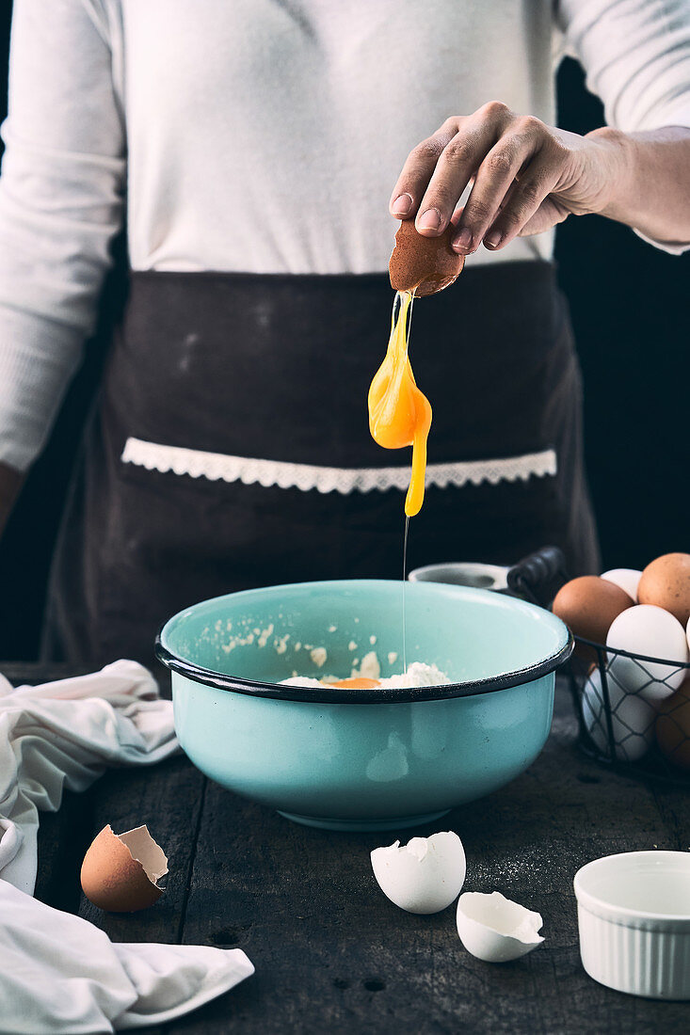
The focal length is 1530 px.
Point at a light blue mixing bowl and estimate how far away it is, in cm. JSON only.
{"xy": [361, 725], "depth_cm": 74.0}
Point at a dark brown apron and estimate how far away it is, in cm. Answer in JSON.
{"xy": [310, 420], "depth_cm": 111.5}
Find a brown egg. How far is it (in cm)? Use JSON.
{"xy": [123, 870], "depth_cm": 70.9}
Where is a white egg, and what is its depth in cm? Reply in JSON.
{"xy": [621, 718], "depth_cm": 85.1}
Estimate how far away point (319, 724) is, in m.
0.742
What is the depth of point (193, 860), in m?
0.764
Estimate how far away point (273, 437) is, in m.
1.121
